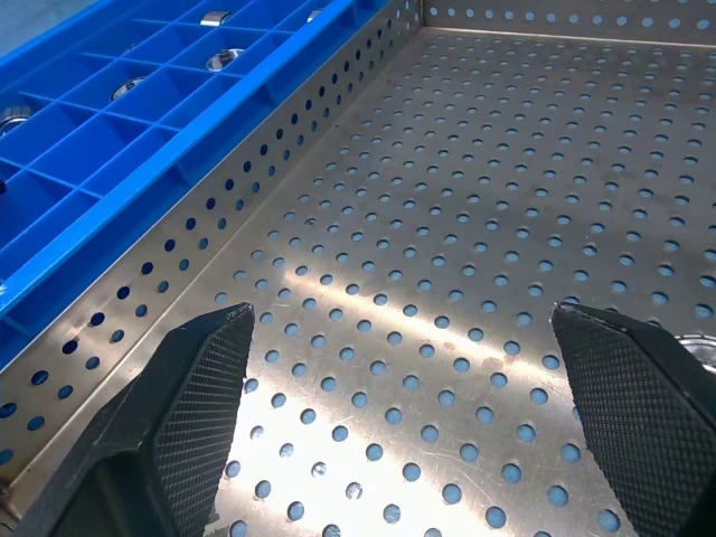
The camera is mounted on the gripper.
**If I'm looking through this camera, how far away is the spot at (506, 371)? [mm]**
approx. 194 mm

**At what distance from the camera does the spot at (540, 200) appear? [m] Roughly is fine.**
approx. 0.25 m

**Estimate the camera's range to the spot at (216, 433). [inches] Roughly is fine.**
approx. 3 in

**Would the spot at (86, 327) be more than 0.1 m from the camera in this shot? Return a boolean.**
true

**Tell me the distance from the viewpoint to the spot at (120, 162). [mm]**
approx. 309 mm

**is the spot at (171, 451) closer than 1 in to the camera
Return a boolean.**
false

